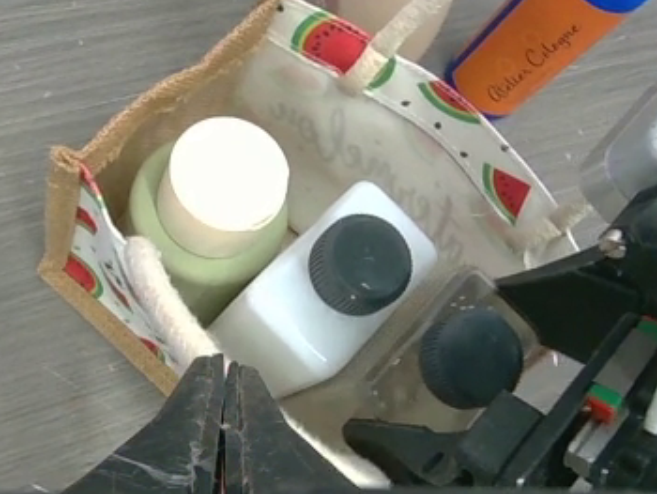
In camera coordinates, point (x=368, y=387) has a depth of 27.3 cm.
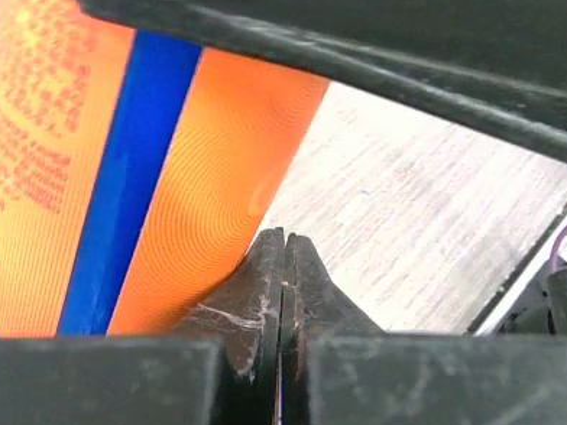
In camera coordinates, point (x=479, y=51) has a depth of 6.7 cm.
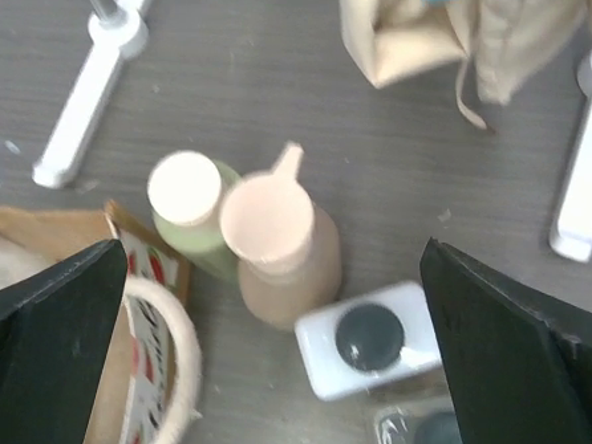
In camera coordinates, point (x=55, y=385) has a depth of 10.8 cm.
